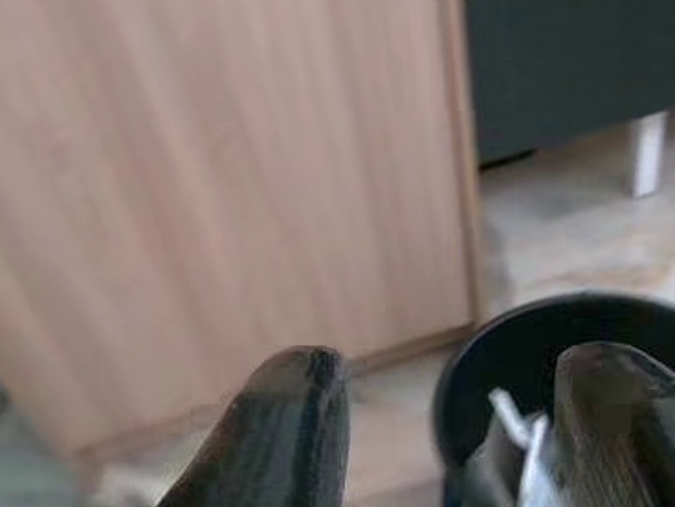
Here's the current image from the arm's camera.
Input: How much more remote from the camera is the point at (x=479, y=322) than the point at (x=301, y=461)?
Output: Roughly 36.2 inches
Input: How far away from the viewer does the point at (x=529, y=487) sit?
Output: Roughly 22.6 inches
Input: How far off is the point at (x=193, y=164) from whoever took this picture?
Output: Roughly 30.6 inches
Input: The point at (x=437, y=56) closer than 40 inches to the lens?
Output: Yes
